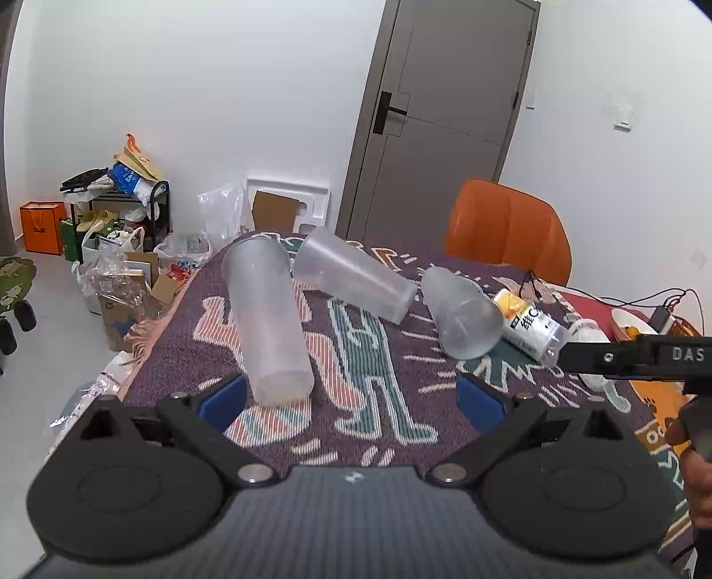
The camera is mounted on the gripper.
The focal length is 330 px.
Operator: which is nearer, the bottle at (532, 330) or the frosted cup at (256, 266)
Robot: The frosted cup.
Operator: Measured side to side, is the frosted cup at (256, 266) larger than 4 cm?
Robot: Yes.
